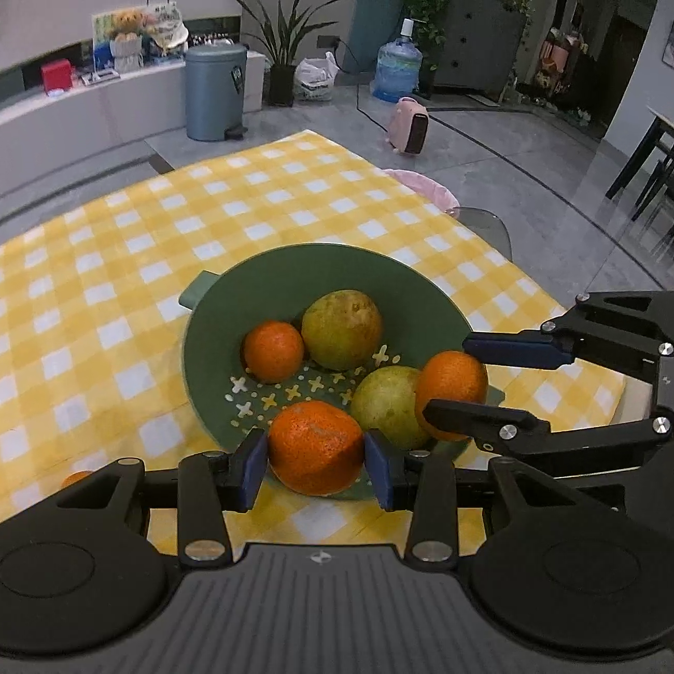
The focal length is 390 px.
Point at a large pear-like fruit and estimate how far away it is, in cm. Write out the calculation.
Position in the image: (342, 324)
Edges: (306, 346), (380, 314)
Apparent size = √((380 − 306)² + (346 − 314)²) = 81 px
Actual size ≈ 6.0 cm
Depth = focal length × actual size ÷ apparent size = 390 × 6.0 ÷ 81 = 28.9 cm
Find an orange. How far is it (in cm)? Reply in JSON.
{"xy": [317, 443], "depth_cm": 14.4}
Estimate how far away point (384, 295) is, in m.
0.31
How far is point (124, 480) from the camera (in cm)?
8.4
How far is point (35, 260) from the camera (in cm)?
35.3
